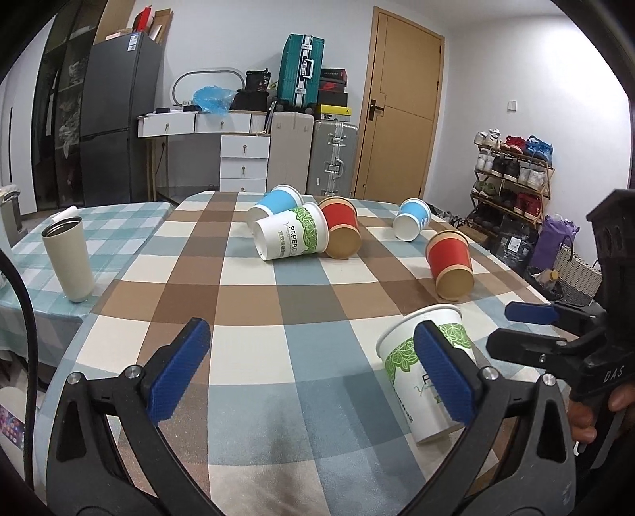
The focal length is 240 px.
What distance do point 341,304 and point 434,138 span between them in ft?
9.362

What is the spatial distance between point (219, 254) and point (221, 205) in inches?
8.73

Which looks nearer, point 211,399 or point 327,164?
point 211,399

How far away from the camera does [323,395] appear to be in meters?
0.158

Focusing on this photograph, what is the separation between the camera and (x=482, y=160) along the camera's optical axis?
5.022ft

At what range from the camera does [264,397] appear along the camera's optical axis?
0.150m

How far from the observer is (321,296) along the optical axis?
26.8 cm

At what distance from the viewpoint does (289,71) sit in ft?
4.667

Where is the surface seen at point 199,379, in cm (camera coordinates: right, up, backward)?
(-8.5, -9.8, -15.2)

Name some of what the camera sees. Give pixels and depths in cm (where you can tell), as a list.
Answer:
- green-leaf cup [421,375]
- red cup [341,226]: 32.7 cm
- blue cup [274,205]: 37.2 cm

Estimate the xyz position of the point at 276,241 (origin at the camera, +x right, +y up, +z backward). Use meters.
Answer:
(-0.043, 0.010, -0.299)

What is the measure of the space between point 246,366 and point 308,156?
67.54 inches

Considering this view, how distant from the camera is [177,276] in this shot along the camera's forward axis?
26.0 cm

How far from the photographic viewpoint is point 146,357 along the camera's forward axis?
0.154 meters

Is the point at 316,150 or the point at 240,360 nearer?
the point at 240,360

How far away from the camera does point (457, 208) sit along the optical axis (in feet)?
7.105

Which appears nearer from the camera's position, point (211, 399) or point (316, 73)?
point (211, 399)

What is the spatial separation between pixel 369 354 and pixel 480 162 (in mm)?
2048
